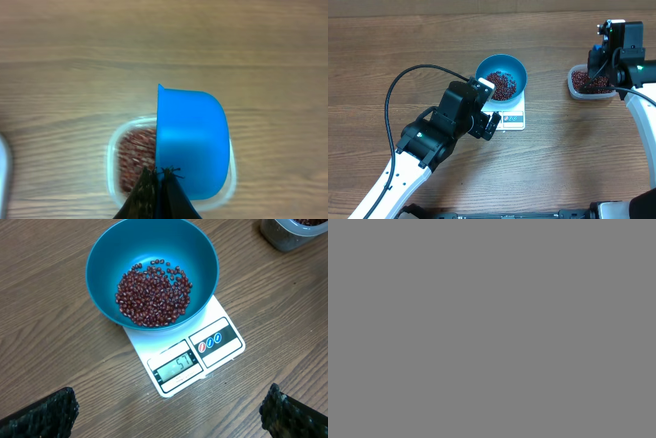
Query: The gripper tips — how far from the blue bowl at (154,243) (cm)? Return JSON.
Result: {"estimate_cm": 26.6}
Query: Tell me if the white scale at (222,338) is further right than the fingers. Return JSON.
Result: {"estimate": true}
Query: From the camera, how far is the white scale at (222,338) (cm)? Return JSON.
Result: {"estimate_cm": 30.6}
